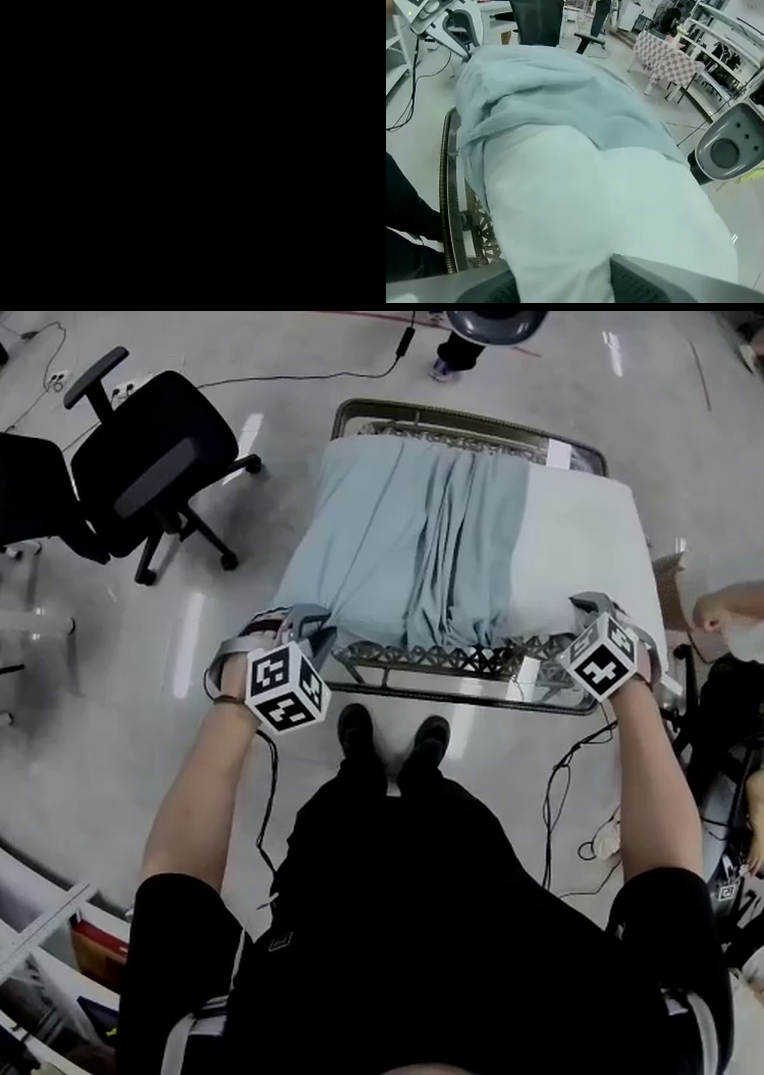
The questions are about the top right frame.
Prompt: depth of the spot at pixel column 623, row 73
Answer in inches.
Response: 97.5

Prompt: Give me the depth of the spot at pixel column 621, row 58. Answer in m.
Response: 3.013

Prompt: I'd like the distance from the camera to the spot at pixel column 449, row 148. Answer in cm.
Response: 29.7

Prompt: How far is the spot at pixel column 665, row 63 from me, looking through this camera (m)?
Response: 1.790

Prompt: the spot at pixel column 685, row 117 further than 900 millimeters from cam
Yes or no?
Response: yes

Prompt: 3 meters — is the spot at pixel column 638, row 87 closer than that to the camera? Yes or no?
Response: yes

